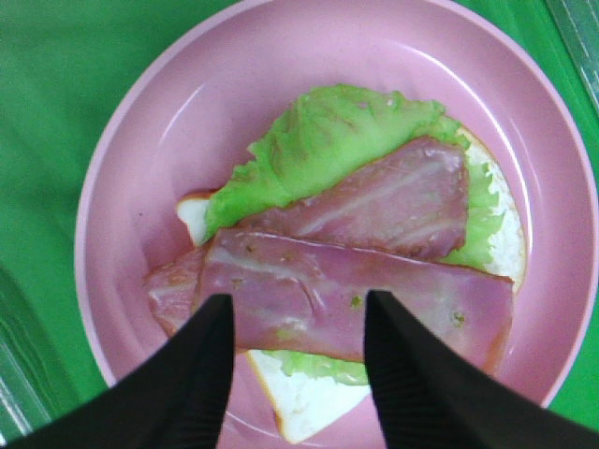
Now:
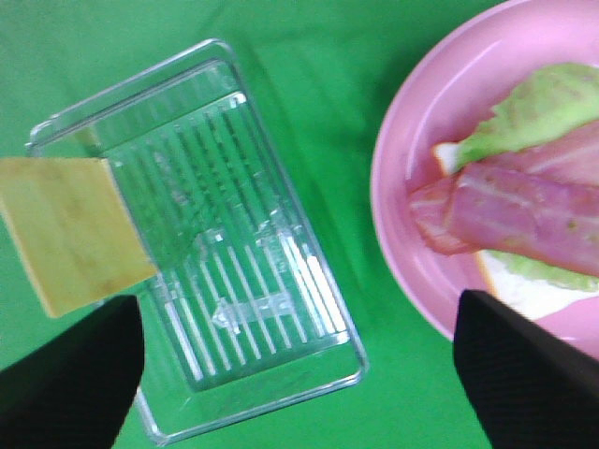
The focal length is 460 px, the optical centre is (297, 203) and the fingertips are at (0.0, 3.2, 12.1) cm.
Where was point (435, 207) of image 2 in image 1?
[182, 294]
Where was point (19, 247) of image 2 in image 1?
out of view
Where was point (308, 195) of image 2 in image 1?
out of view
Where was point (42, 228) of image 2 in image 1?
out of view
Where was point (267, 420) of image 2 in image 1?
out of view
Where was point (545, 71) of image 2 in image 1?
[313, 95]
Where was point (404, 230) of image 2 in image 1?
[143, 330]
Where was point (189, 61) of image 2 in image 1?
out of view
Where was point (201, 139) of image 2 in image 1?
out of view
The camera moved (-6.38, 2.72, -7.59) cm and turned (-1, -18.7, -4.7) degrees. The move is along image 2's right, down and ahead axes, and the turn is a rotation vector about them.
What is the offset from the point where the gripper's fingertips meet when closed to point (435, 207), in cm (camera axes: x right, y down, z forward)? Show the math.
In image 1: (182, 294)
Lens distortion: small
Corrected for the turn = (182, 294) rotated by (1, 18.7, 4.7) degrees = (328, 280)
Shift in x = 328 − 435 = -107 px
Pixels from centre = 328 − 297 = 31 px
Depth = (focal length × move right − pixels from centre × move ahead) / shift = (460 × (-6.38) − 31 × (-7.59)) / (-107) = (-2934.8 − (-235.29)) / (-107) = -2699.51 / (-107) = 25.2 cm
Right of the camera = (x − centre x) × depth / focal length = (435 − 297) × 25.2 / 460 = 7.6 cm
Down from the camera = (y − centre y) × depth / focal length = (207 − 203) × 25.2 / 460 = 0.2 cm
Offset = (right, down, depth) − fingertips = (7.6, 0.2, 25.2) − (0.0, 3.2, 12.1) = (7.6, -3.0, 13.1) cm
Is that point where the fingertips would close? no
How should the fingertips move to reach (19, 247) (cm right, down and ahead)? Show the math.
In image 1: out of view, so can't triangulate
Depth by eye ≈ 23.8 cm
Right of the camera ≈ -14.2 cm
Down from the camera ≈ 2.2 cm
Offset = (right, down, depth) − fingertips = (-14.2, 2.2, 23.8) − (0.0, 3.2, 12.1) = (-14.2, -1.0, 11.7) cm
Is that point where the fingertips would close? no
